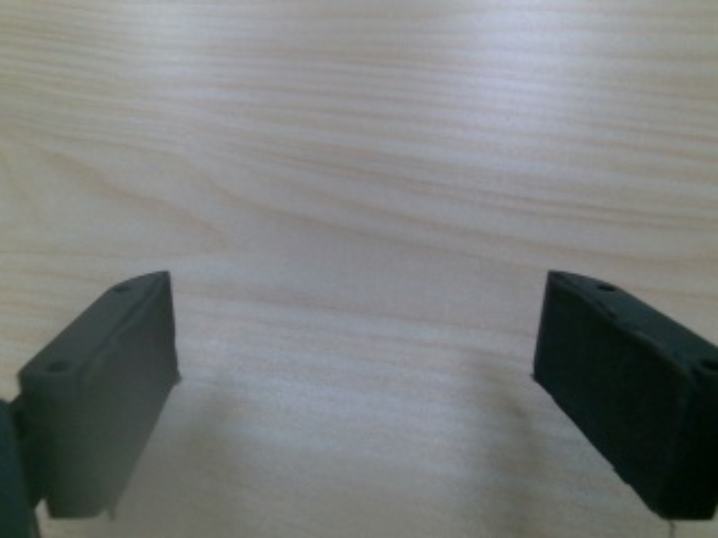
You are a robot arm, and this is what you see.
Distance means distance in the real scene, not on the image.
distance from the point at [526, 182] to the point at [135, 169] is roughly 11.8 centimeters
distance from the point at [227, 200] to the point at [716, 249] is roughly 13.6 centimeters
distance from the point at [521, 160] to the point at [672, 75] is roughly 6.9 centimeters
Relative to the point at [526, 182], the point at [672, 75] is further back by 2.6 centimeters.
